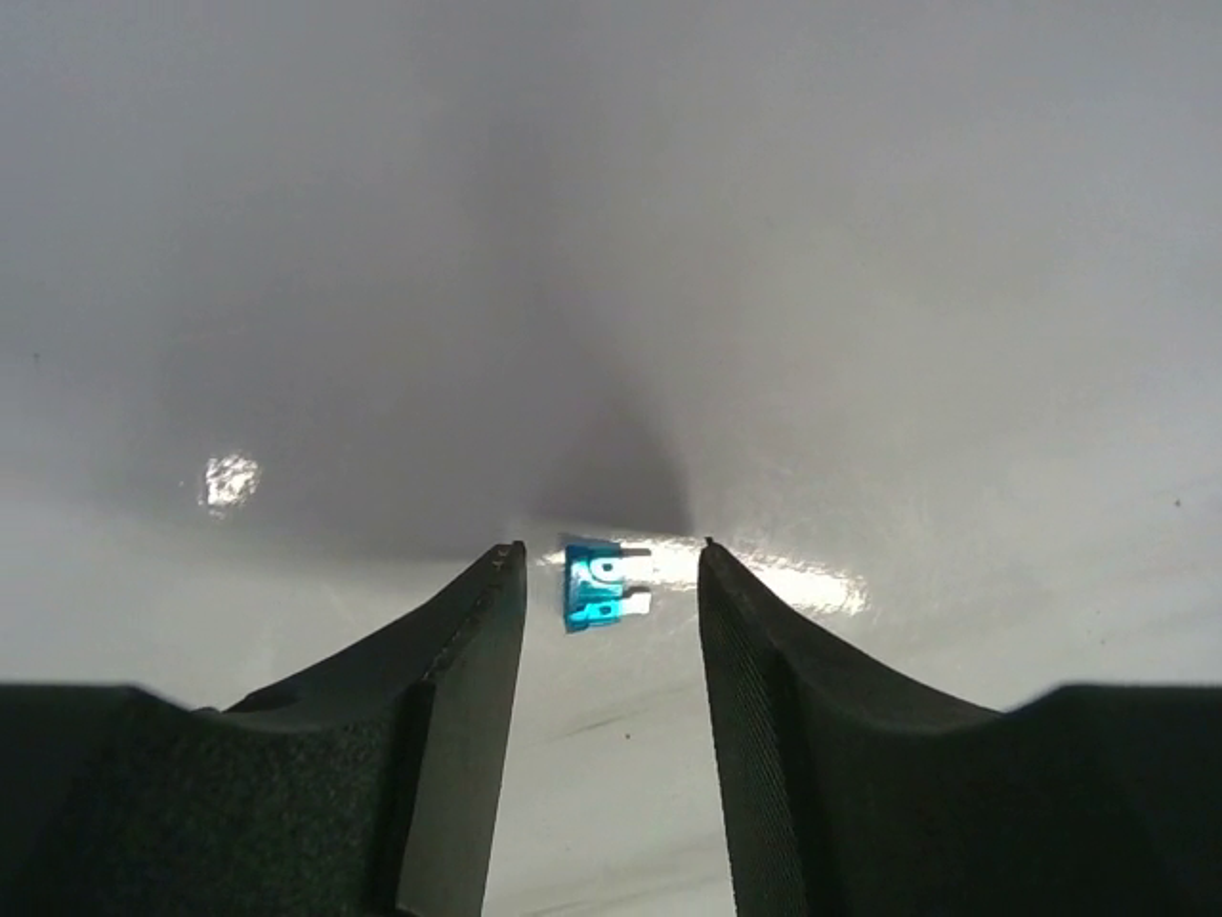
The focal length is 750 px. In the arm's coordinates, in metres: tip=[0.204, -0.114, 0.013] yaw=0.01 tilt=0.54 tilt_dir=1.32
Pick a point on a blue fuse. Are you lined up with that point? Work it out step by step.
Blue fuse: pixel (600, 568)
Going straight down, the gripper lands at: (576, 533)
Gap right in the picture ~ 0.005 m
Gap up in the picture ~ -0.007 m
Picture right, in the arm's axes = (cos(yaw), sin(yaw)) = (cos(0.01), sin(0.01)) = (1.000, 0.010)
Picture up, in the arm's axes = (-sin(yaw), cos(yaw)) = (-0.010, 1.000)
Move = gap right * picture right + gap up * picture up = 0.005 * (1.000, 0.010) + (-0.007) * (-0.010, 1.000) = (0.005, -0.007) m
Target = tip + move = (0.204, -0.114) + (0.005, -0.007) = (0.209, -0.121) m
Distance to move = sqrt(0.005**2 + (-0.007)**2) = 0.009 m
Lined up (within 0.02 m)? 0.009 < 0.02, so yes
